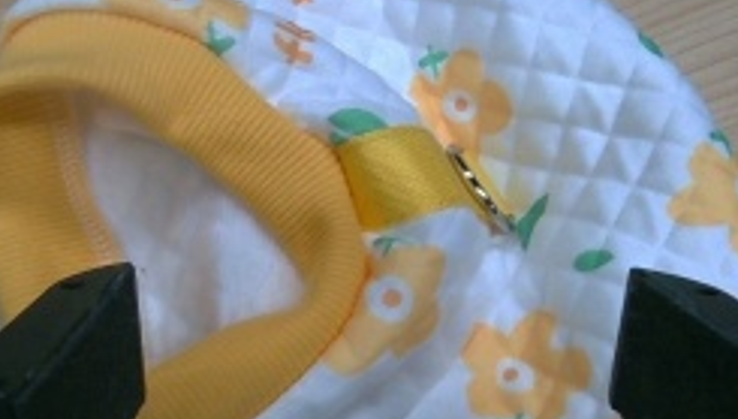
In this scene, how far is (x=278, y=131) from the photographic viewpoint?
0.13 m

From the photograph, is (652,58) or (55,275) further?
(652,58)

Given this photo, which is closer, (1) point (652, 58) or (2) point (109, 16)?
(2) point (109, 16)

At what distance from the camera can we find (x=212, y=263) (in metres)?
0.14

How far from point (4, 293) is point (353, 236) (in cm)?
7.0

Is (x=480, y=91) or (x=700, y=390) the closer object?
(x=700, y=390)

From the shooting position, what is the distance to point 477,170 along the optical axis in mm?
167

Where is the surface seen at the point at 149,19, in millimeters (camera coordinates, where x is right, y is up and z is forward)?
(-45, 38, 134)

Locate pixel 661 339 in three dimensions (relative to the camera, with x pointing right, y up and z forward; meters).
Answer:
(0.038, -0.017, 0.087)

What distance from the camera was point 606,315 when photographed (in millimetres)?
133

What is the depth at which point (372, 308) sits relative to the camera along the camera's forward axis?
0.398 ft

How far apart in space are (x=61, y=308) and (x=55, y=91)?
6.5 centimetres

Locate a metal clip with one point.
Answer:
(477, 188)

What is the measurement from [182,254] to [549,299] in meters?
0.08

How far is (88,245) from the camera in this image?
0.458 ft

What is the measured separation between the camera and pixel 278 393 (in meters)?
0.12

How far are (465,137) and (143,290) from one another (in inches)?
3.42

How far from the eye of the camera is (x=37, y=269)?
128 mm
